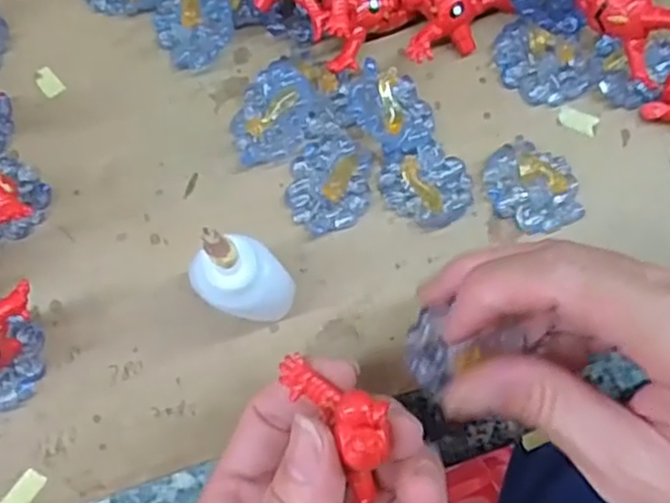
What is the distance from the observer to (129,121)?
0.28 meters

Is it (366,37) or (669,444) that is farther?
(366,37)

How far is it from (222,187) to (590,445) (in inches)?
6.27

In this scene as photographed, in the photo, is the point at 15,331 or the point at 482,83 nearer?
the point at 15,331

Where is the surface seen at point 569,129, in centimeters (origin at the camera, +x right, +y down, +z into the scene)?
(9.2, -4.8, 28.1)

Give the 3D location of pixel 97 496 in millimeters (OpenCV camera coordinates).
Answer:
(-84, 86, 253)

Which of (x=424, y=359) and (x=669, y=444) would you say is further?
(x=424, y=359)

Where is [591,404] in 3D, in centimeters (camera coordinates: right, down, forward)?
(6.9, 4.1, 19.3)

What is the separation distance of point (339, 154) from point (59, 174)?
0.353ft

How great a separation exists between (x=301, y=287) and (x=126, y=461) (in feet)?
0.29

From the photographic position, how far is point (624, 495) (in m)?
0.18

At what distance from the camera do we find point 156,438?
0.839ft

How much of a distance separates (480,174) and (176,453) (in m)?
0.15

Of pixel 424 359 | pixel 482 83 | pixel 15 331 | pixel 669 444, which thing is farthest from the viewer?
pixel 482 83

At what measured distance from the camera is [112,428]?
0.26 m

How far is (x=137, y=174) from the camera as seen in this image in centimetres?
27.6

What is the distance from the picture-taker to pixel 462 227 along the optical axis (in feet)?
0.90

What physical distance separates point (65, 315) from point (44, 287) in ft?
0.04

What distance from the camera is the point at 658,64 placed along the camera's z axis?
0.918ft

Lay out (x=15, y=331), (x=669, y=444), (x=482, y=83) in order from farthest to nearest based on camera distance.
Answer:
(x=482, y=83) > (x=15, y=331) > (x=669, y=444)

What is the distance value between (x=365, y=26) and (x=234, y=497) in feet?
0.58

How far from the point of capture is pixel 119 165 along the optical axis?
27.7 centimetres

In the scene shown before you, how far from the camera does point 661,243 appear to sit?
0.881 feet
